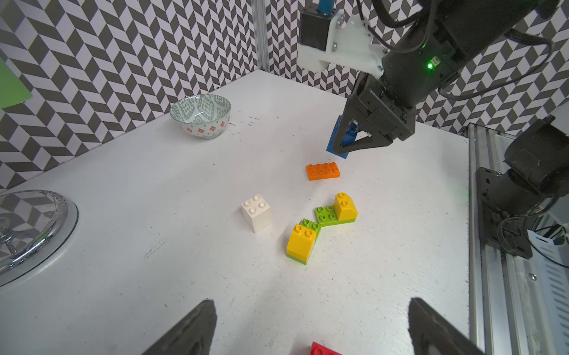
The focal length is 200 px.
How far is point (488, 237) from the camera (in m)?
0.314
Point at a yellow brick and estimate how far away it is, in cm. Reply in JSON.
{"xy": [301, 243], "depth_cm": 26.5}
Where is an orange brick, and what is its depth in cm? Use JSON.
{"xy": [323, 170], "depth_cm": 38.4}
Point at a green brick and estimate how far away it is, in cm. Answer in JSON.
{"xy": [311, 224], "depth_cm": 30.0}
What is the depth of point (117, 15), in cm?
36.5
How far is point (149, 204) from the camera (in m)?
0.319
